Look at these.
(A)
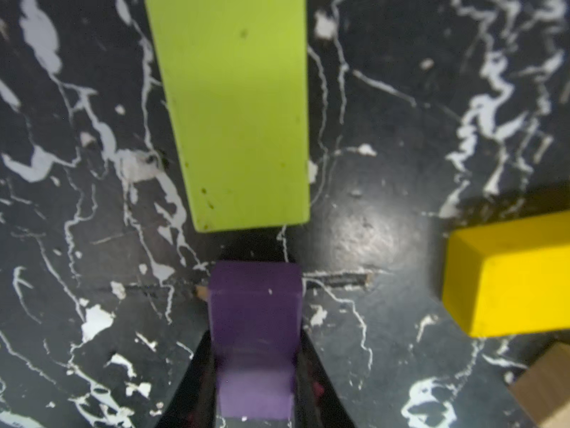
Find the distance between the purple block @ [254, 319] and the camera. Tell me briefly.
It's 7.6 cm away.
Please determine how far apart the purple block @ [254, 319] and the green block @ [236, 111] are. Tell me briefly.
They're about 5.8 cm apart.
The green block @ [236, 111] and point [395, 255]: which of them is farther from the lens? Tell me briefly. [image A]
Point [395, 255] is more distant.
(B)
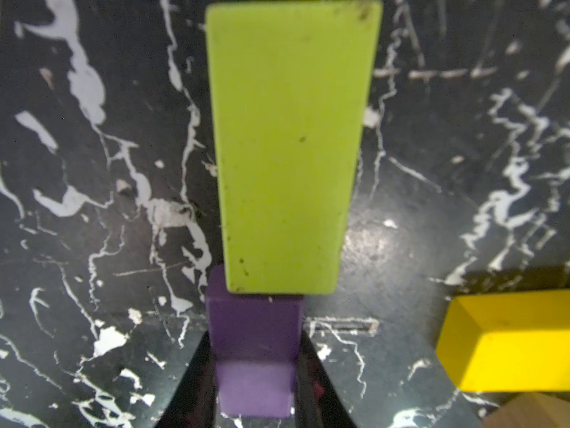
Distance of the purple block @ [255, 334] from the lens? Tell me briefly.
Approximately 7.6 cm.
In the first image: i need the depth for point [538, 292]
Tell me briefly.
I'd estimate 7.5 cm.
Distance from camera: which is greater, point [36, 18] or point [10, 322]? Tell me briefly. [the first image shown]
Point [10, 322], I'd say.
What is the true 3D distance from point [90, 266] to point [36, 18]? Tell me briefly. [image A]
I'd say 7.1 cm.
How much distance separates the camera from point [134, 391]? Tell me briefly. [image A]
I'd say 11.2 cm.
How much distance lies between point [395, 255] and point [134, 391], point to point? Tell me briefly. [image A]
Approximately 13.3 cm.
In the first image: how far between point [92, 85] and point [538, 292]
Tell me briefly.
My estimate is 13.4 cm.
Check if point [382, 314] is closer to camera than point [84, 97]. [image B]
Nope.
